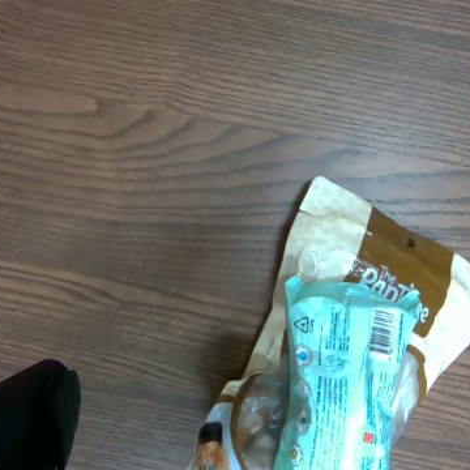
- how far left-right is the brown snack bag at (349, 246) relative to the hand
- right 4.6 cm
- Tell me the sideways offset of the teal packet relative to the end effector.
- right 4.3 cm
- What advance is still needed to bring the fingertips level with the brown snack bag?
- about 16.2 cm
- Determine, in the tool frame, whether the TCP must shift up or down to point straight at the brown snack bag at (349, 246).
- down
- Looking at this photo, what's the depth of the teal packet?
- about 24.3 cm
